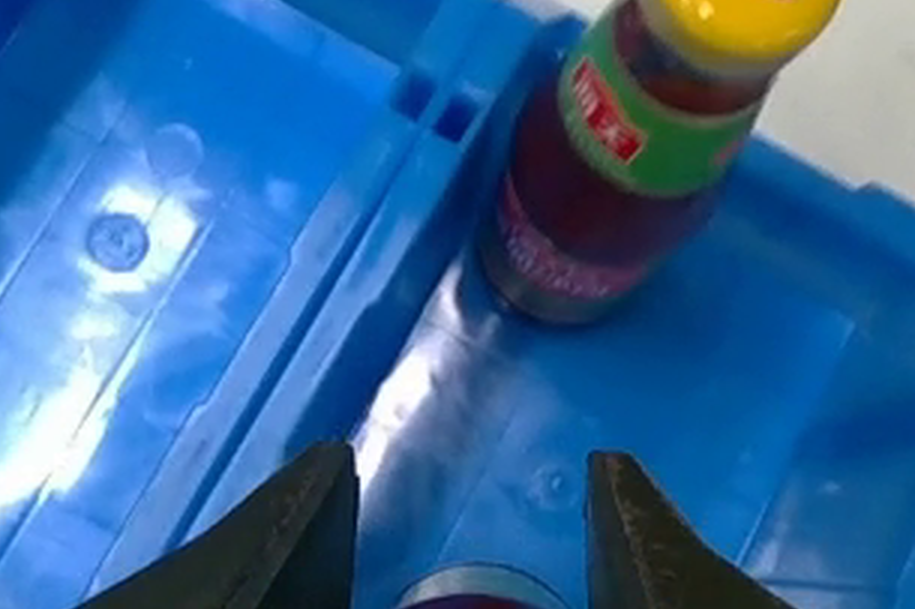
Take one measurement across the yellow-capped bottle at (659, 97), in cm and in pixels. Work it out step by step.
Actual size ≈ 3.7 cm
Endpoints: (580, 42), (738, 152)
Apparent size = √((738 - 580)² + (152 - 42)²) = 193 px
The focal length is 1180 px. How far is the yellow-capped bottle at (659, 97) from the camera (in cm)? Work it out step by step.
Depth = focal length × actual size / apparent size = 1180 × 3.7 / 193 = 22.6 cm
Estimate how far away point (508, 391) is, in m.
0.365
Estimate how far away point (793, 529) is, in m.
0.339
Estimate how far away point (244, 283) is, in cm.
36.1
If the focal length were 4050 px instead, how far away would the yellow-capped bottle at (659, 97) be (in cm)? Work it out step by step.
Depth = focal length × actual size / apparent size = 4050 × 3.7 / 193 = 77.6 cm
